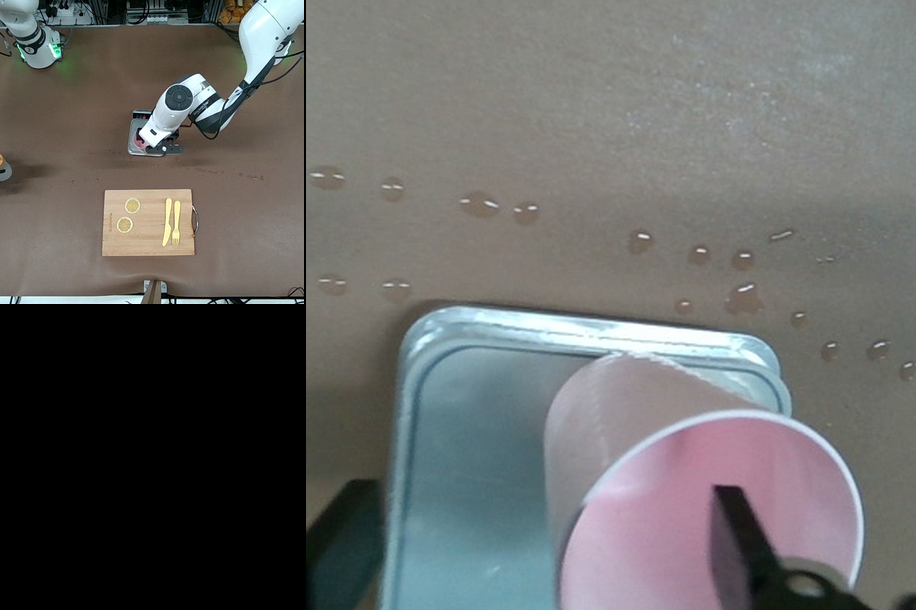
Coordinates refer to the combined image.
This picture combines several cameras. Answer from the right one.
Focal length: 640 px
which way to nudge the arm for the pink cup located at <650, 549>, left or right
right
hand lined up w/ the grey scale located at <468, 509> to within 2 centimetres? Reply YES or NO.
NO
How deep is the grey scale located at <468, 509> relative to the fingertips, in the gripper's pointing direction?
approx. 5.6 centimetres
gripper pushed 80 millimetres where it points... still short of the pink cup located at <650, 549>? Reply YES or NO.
NO
